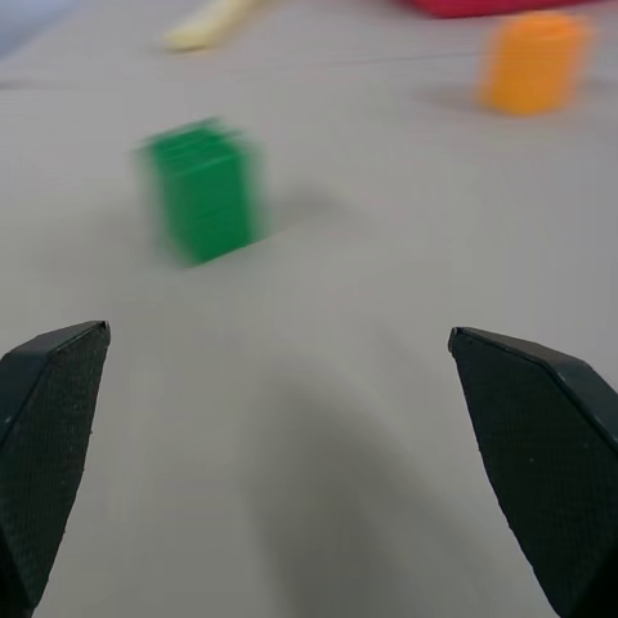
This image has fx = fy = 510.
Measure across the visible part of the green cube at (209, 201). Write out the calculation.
Real size: about 5.2 cm
Opposite edges: (185, 124), (225, 252)
Apparent size = sqrt((225 - 185)^2 + (252 - 124)^2) = 134 px
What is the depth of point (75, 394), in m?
0.084
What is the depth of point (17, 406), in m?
0.065
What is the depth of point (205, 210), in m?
0.178
